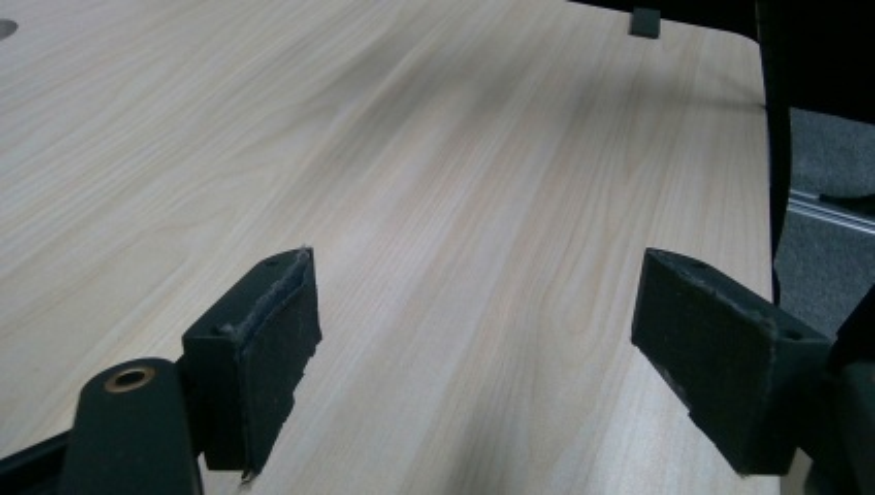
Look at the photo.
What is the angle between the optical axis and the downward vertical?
40 degrees.
